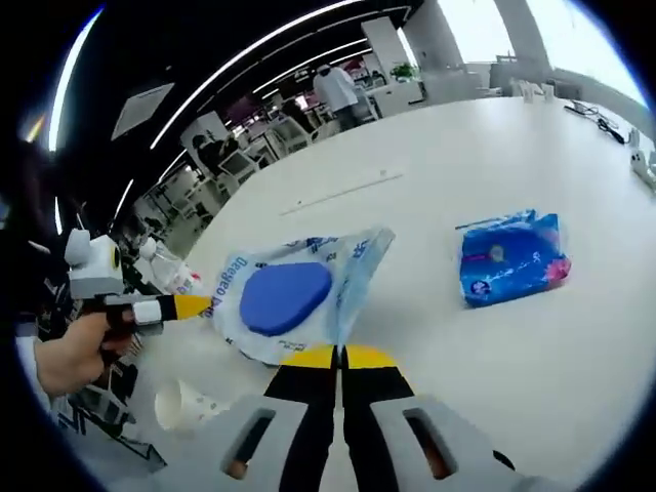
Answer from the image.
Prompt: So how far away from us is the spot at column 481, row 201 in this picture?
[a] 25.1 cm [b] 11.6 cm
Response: [a]

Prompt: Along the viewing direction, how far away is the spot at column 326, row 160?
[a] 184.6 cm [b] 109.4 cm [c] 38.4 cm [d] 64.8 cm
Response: [d]

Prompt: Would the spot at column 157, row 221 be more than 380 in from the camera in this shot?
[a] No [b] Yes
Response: [a]

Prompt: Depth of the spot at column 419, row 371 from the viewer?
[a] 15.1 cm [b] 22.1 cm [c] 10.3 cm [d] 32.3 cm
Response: [a]

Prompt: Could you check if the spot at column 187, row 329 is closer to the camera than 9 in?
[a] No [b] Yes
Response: [a]

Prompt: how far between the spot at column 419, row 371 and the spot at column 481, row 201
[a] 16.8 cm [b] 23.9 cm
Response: [b]

